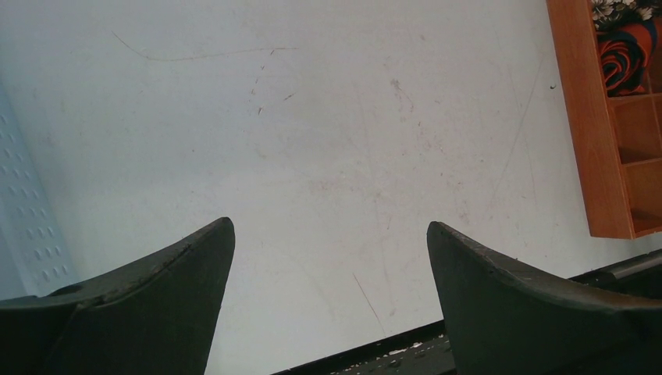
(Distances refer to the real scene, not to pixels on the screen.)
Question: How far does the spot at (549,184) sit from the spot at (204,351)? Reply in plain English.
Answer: About 45.9cm.

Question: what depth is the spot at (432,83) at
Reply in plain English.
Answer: About 38.9cm.

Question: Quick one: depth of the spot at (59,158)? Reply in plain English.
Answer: It's 27.3cm away.

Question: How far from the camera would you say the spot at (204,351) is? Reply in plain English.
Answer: I'd say 11.6cm.

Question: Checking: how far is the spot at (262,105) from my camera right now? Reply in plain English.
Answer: Its depth is about 32.7cm.

